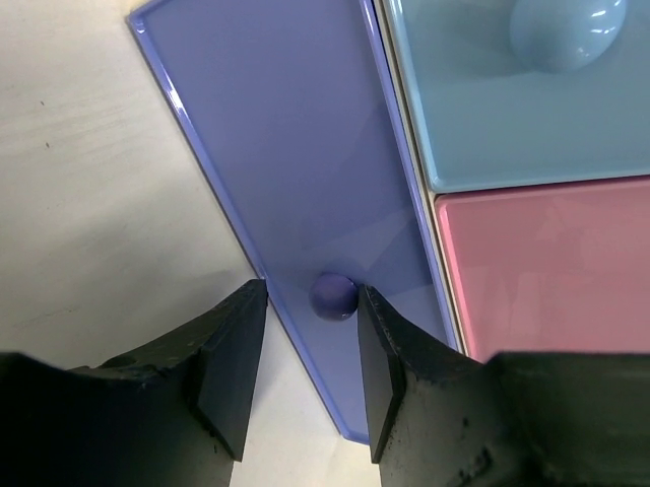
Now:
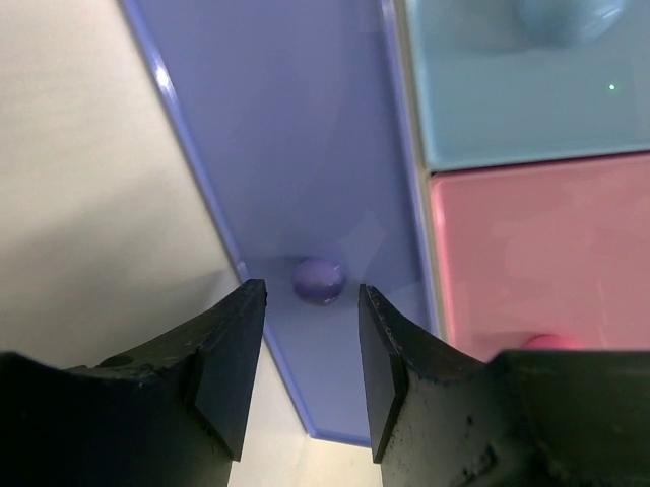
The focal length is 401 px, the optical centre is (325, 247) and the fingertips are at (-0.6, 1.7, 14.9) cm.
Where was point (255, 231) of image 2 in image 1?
[274, 242]
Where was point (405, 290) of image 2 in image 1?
[420, 301]
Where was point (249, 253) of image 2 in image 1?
[269, 262]
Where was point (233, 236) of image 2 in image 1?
[253, 245]
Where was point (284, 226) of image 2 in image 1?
[298, 235]
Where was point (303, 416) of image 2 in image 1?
[335, 417]
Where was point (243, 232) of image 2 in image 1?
[262, 242]
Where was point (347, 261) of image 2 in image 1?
[359, 270]
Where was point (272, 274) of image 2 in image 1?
[290, 282]
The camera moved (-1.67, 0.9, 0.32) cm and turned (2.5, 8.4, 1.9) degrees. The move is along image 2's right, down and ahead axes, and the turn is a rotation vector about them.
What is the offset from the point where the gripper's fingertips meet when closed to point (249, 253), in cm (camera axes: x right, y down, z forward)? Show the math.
Match in image 1: (269, 262)
Lens distortion: small
With the camera's turn undone = (269, 262) rotated by (-2.5, -8.4, -1.9) degrees = (208, 283)
Shift in x = 208 - 249 = -41 px
Pixels from centre = 208 - 325 = -117 px
Depth = (focal length * move right - pixels from centre * move ahead) / shift = (401 * (-1.67) - (-117) * 0.32) / (-41) = (-669.67 - (-37.44)) / (-41) = -632.23 / (-41) = 15.4 cm
Right of the camera = (x - centre x) * depth / focal length = (249 - 325) * 15.4 / 401 = -2.9 cm
Down from the camera = (y - centre y) * depth / focal length = (253 - 247) * 15.4 / 401 = 0.2 cm
From the fingertips = (right, down, depth) - fingertips = (-2.9, 0.2, 15.4) - (-0.6, 1.7, 14.9) = (-2.3, -1.5, 0.5) cm
Between the fingers? maybe
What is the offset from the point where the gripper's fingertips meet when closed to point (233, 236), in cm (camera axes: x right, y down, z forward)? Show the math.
Match in image 1: (253, 245)
Lens distortion: small
With the camera's turn undone = (253, 245) rotated by (-2.5, -8.4, -1.9) degrees = (190, 266)
Shift in x = 190 - 233 = -43 px
Pixels from centre = 190 - 325 = -135 px
Depth = (focal length * move right - pixels from centre * move ahead) / shift = (401 * (-1.67) - (-135) * 0.32) / (-43) = (-669.67 - (-43.2)) / (-43) = -626.47 / (-43) = 14.6 cm
Right of the camera = (x - centre x) * depth / focal length = (233 - 325) * 14.6 / 401 = -3.3 cm
Down from the camera = (y - centre y) * depth / focal length = (236 - 247) * 14.6 / 401 = -0.4 cm
From the fingertips = (right, down, depth) - fingertips = (-3.3, -0.4, 14.6) - (-0.6, 1.7, 14.9) = (-2.7, -2.1, -0.3) cm
Between the fingers? maybe
